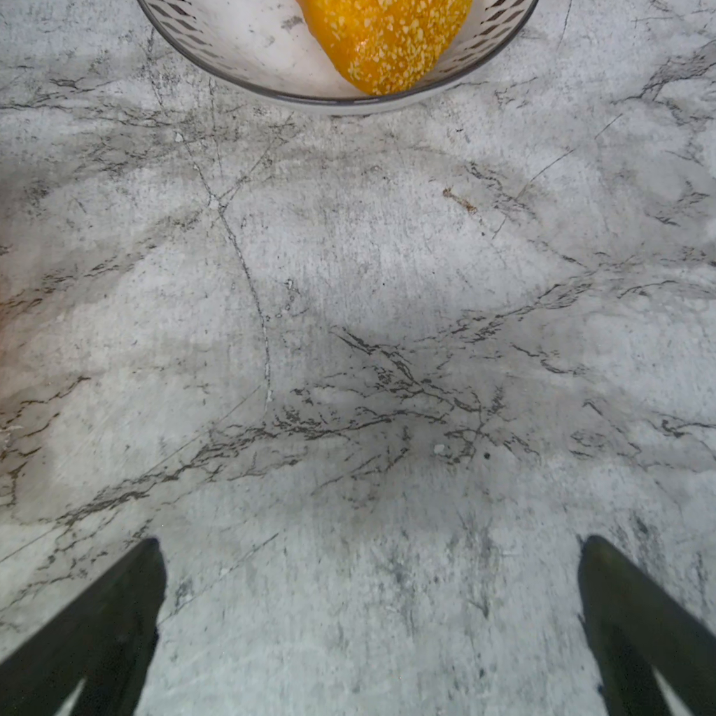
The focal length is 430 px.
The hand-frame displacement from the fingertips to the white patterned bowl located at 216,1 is 8.8 cm left, 13.1 cm up and 22.1 cm forward.
